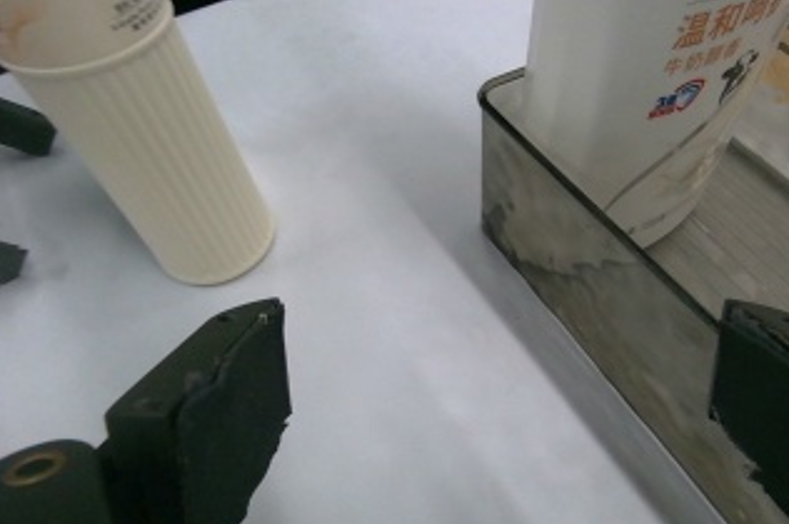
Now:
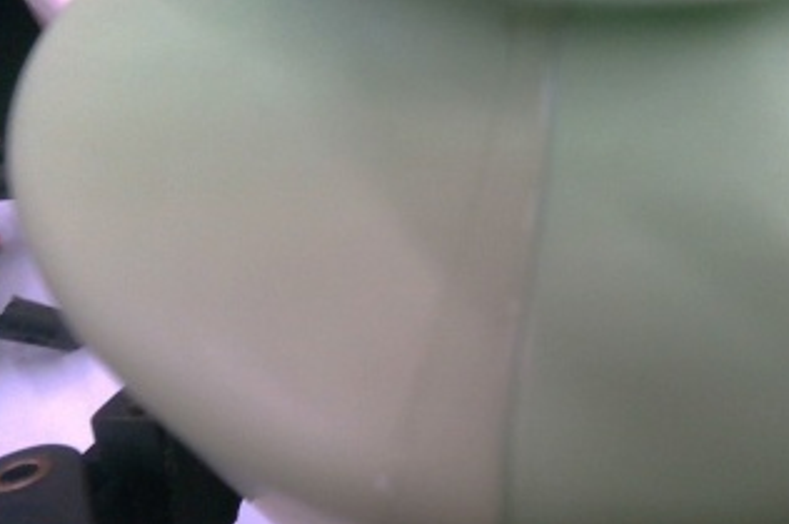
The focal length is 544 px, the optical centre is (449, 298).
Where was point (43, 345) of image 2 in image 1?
out of view
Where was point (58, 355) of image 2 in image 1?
out of view
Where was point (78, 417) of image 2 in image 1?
[3, 359]
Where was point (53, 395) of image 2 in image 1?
out of view
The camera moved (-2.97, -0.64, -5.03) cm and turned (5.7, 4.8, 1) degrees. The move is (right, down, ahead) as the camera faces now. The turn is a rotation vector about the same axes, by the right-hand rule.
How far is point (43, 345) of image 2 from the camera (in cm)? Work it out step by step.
In image 1: out of view, so can't triangulate
Estimated depth ≈ 26.8 cm
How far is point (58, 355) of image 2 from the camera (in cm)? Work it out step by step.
In image 1: out of view, so can't triangulate
Estimated depth ≈ 27.9 cm
